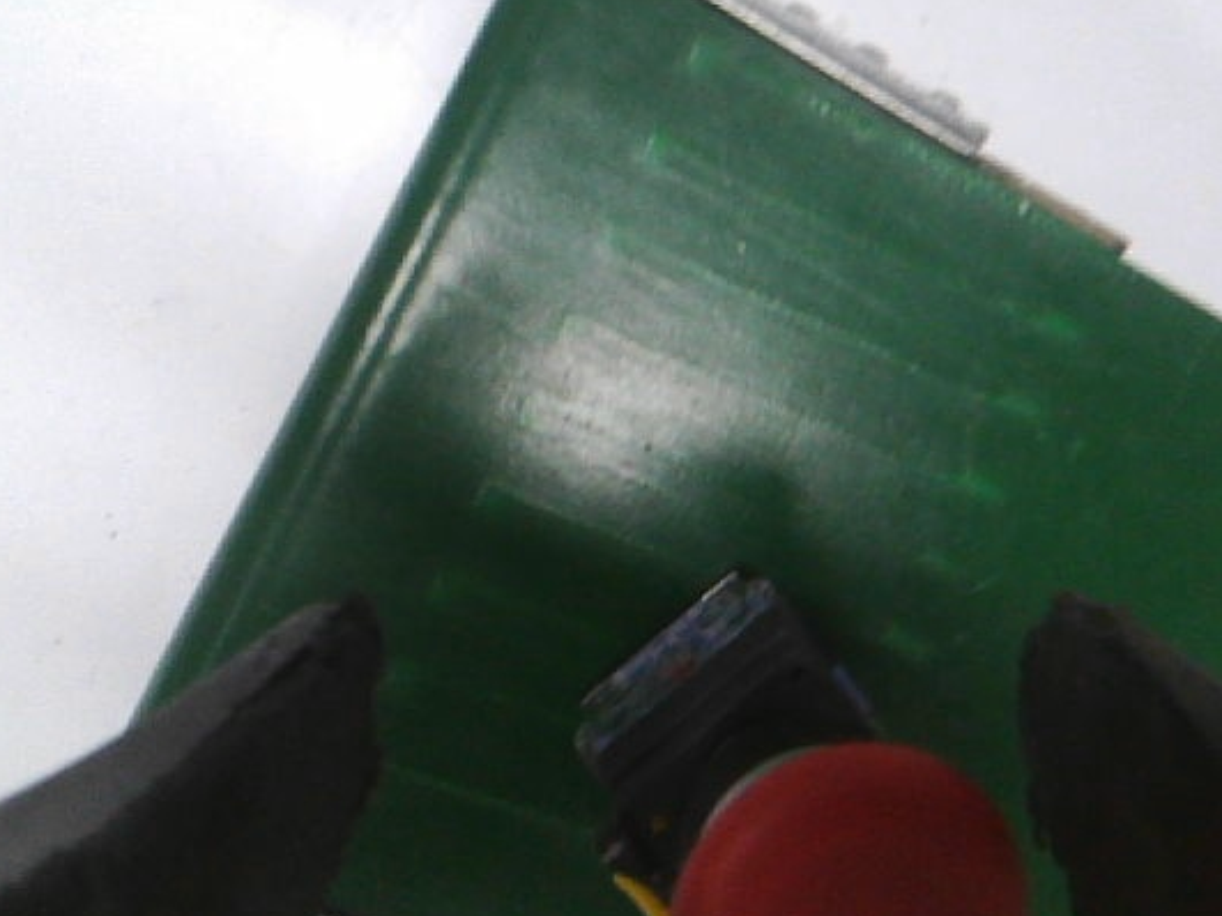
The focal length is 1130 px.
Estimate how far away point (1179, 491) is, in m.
0.200
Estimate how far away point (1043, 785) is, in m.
0.115
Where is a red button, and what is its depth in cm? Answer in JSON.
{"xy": [854, 894], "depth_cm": 11.6}
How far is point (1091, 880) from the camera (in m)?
0.101
